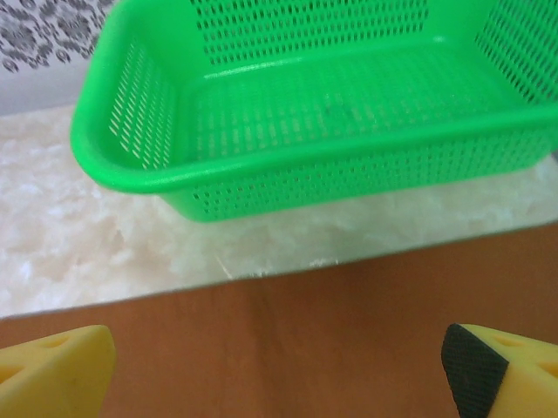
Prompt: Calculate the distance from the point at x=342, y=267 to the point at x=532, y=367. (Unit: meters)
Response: 0.178 meters

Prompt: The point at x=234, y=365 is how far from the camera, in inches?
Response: 8.5 inches

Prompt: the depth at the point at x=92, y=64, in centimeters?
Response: 24.9 centimeters

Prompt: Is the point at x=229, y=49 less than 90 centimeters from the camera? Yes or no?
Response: yes

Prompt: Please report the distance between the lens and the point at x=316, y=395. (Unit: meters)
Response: 0.201 meters

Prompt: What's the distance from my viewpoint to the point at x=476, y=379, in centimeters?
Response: 8.0 centimeters

